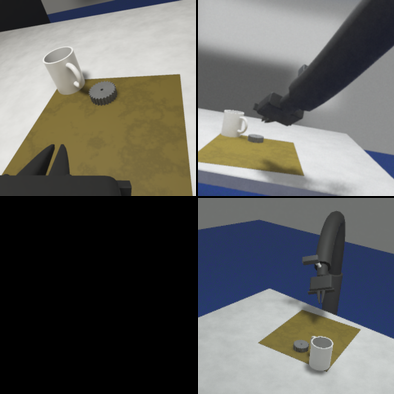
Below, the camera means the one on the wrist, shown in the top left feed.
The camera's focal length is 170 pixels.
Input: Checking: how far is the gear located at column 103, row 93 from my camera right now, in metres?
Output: Depth: 0.314 m.
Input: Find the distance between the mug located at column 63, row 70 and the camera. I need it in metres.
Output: Somewhere near 0.329 m.
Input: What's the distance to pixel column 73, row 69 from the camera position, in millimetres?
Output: I'd say 309 mm.
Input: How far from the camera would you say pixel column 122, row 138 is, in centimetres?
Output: It's roughly 25.3 cm from the lens.
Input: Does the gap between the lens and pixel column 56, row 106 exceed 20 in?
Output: nope
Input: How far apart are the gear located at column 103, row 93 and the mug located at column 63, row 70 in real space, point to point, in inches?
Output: It comes to 3.6 in.
